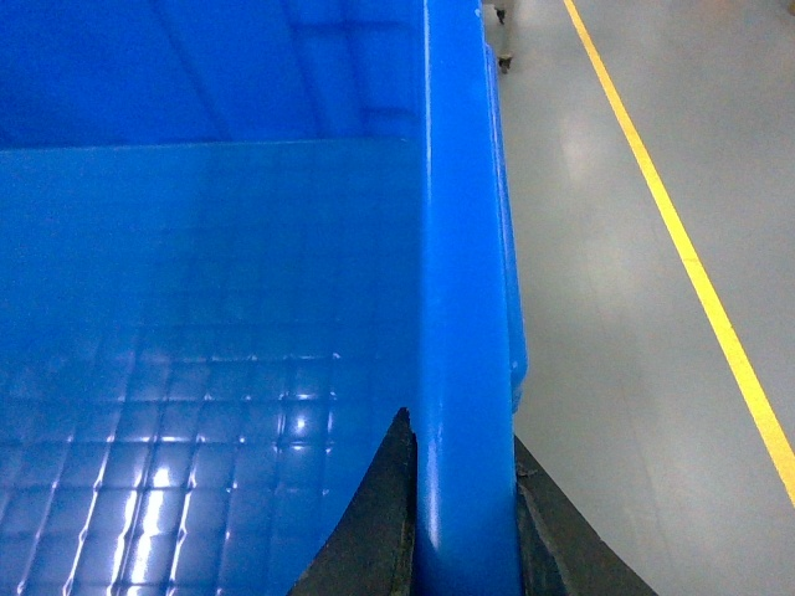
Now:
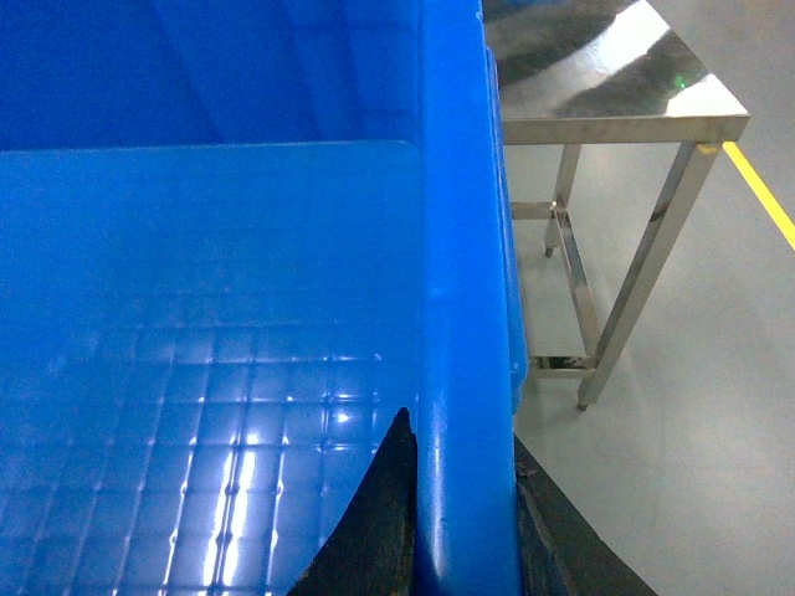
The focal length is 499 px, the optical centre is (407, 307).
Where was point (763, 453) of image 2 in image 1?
[686, 467]
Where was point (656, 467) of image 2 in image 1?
[576, 481]
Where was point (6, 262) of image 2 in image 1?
out of view
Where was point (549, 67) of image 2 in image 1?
hidden
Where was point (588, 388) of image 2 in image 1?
hidden
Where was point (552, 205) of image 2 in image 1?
hidden
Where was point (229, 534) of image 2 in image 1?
out of view
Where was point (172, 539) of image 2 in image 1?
out of view
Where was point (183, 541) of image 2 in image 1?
out of view
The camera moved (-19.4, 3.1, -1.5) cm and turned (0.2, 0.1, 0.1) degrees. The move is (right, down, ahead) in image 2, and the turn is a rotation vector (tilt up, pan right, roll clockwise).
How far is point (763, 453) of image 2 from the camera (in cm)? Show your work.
Match in image 1: (686, 467)
Lens distortion: small
Corrected for the turn = (686, 467) rotated by (-0.2, -0.1, -0.1) degrees = (685, 468)
Disparity in x = 685 - 763 = -78 px
Pixels from centre = 685 - 407 = 278 px
Depth = (focal length * move right - pixels from centre * move ahead) / disparity = (499 * (-19.4) - 278 * (-1.5)) / (-78) = (-9680.6 - (-417)) / (-78) = -9263.6 / (-78) = 118.8 cm
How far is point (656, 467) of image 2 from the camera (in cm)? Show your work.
Match in image 1: (576, 481)
Lens distortion: small
Corrected for the turn = (576, 481) rotated by (-0.2, -0.1, -0.1) degrees = (576, 483)
Disparity in x = 576 - 656 = -80 px
Pixels from centre = 576 - 407 = 169 px
Depth = (focal length * move right - pixels from centre * move ahead) / disparity = (499 * (-19.4) - 169 * (-1.5)) / (-80) = (-9680.6 - (-253.5)) / (-80) = -9427.1 / (-80) = 117.8 cm
